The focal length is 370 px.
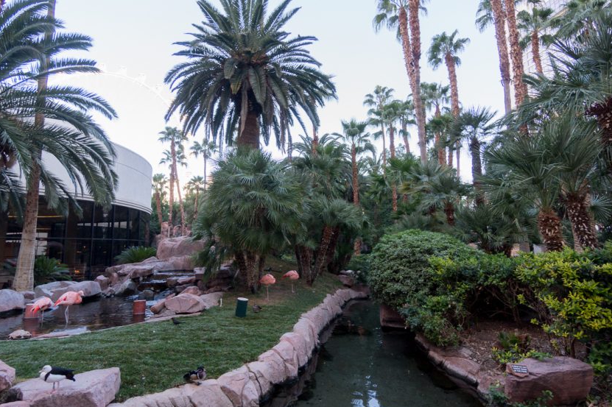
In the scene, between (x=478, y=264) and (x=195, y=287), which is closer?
(x=478, y=264)

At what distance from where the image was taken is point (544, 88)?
918cm

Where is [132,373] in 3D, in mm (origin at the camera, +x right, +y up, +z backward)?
(-2675, -2624, -5579)

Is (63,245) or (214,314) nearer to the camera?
(214,314)

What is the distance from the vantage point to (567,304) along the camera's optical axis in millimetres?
5784

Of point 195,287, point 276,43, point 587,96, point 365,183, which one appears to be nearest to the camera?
point 587,96

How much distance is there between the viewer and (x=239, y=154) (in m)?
13.0

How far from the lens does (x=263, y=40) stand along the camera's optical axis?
16.0 metres

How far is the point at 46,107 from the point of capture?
1124 cm

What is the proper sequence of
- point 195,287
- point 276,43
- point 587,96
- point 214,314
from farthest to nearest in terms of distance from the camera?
1. point 276,43
2. point 195,287
3. point 214,314
4. point 587,96

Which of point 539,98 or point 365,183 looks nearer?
point 539,98

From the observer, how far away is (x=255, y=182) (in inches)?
457

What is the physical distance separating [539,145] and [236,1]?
14219 millimetres

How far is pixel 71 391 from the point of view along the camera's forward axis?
4385 millimetres

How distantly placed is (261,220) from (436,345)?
5.99 metres

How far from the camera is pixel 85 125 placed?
11.8 metres

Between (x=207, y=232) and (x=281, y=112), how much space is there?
306 inches

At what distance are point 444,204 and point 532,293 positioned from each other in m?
8.05

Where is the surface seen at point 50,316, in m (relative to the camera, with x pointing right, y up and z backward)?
(-7.67, -3.40, -10.68)

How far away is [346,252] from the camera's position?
793 inches

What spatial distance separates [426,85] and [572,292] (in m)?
35.0

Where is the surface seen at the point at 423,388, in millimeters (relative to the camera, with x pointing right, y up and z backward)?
(2295, -3632, -7517)

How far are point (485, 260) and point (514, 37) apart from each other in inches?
382
